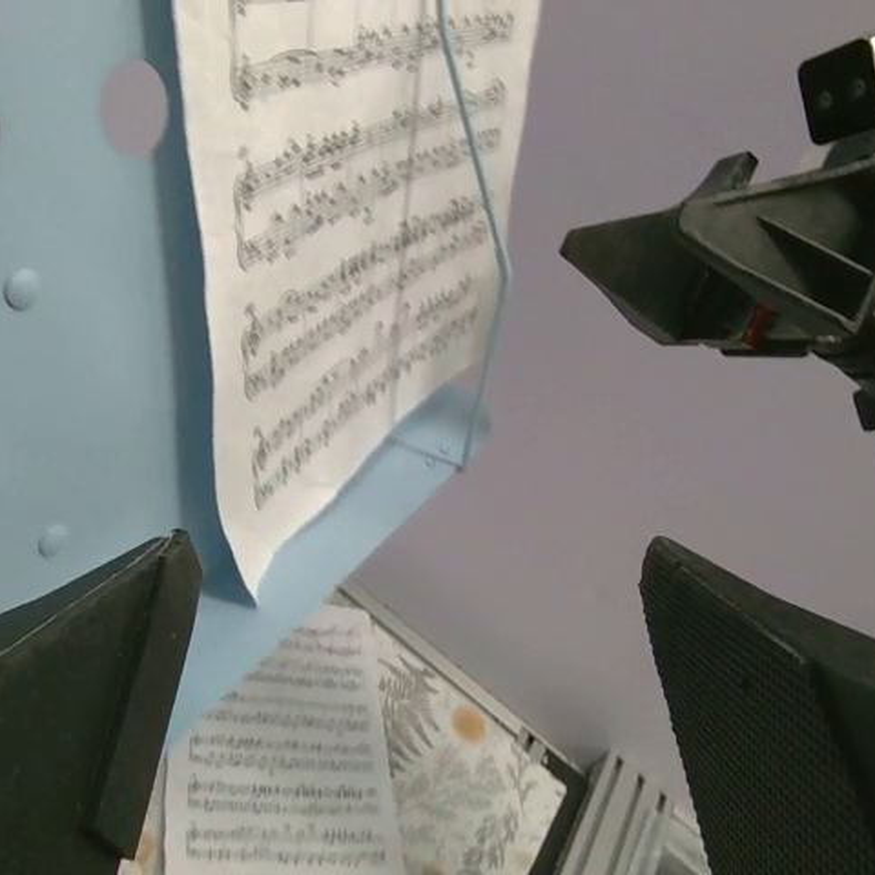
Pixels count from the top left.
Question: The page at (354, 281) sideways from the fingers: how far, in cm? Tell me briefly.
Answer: Approximately 2.2 cm left.

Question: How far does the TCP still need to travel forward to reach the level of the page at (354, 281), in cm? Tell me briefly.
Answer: Close to 13.6 cm.

